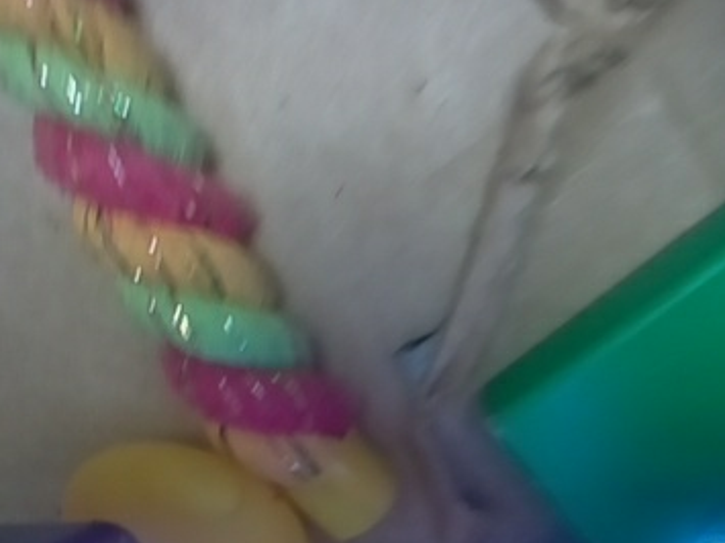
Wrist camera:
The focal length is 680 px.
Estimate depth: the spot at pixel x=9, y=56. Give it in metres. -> Roughly 0.077 metres
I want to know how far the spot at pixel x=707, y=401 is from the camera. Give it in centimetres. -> Roughly 7.7 centimetres
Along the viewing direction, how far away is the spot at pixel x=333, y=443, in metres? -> Roughly 0.084 metres
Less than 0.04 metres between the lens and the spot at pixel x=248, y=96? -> No
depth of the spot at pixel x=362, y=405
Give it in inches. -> Roughly 3.7 inches
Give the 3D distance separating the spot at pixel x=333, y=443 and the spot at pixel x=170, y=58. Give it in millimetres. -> Roughly 53 millimetres
